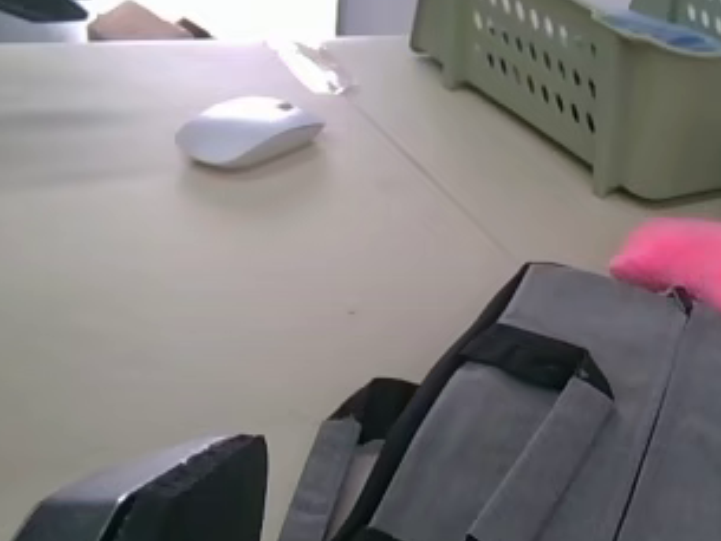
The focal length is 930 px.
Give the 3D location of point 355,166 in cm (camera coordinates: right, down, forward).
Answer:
(-0.2, -6.8, 63.8)

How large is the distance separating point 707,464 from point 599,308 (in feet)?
0.385

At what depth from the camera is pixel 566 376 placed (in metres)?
0.389

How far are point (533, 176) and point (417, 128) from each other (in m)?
0.098

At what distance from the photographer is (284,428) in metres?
0.411

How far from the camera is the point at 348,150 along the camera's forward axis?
0.659 m

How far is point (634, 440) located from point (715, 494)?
37 millimetres

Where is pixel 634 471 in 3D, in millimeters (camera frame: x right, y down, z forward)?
(104, 76, 341)

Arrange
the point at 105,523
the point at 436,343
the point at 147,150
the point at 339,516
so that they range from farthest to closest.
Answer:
the point at 147,150
the point at 436,343
the point at 339,516
the point at 105,523

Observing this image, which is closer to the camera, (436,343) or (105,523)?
(105,523)

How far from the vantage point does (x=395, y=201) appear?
0.601 meters

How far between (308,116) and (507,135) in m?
0.153

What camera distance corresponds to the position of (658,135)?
0.608 metres

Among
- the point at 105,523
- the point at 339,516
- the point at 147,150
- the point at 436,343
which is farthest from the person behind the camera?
the point at 147,150

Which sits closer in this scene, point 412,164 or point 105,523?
point 105,523

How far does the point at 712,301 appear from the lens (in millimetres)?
490

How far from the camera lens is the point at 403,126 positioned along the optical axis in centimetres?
69.9

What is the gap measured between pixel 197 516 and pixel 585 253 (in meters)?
0.512

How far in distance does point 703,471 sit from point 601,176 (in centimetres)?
32.1

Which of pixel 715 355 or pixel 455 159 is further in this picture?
pixel 455 159

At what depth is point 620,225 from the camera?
0.603 m

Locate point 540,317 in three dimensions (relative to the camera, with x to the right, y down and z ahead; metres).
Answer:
(0.084, 0.022, 0.435)

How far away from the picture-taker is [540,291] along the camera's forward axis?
456 mm
